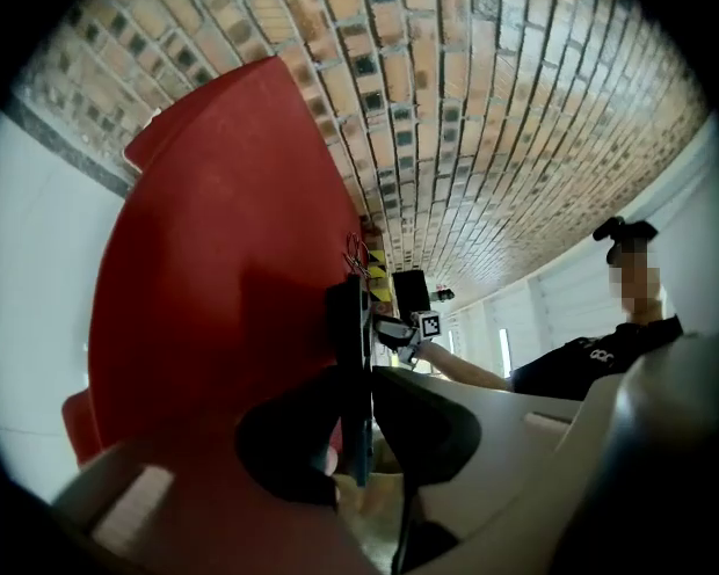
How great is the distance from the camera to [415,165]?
1.421 ft

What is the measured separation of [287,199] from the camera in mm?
181

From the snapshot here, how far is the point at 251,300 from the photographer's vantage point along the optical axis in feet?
0.395

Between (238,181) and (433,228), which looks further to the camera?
(433,228)

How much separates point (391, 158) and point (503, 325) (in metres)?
3.933

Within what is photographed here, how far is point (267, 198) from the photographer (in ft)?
0.481

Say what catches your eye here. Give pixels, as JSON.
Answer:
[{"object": "keyboard", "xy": [355, 362]}]

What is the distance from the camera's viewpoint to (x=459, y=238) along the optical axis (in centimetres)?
85.4

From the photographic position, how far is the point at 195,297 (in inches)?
3.03

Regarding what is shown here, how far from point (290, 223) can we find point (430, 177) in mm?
504

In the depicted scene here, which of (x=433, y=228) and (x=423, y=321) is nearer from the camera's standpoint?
(x=423, y=321)

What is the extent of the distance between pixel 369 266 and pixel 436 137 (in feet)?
1.605

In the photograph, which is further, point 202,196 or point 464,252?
point 464,252

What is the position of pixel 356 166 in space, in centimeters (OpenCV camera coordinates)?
(-0.8, -34.4, 43.4)

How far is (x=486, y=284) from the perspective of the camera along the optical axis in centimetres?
199.0

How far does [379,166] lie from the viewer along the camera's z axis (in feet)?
1.436

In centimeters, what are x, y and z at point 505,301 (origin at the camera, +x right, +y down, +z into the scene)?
(281.0, 30.0, 282.6)

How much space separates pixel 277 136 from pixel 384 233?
66.7 cm
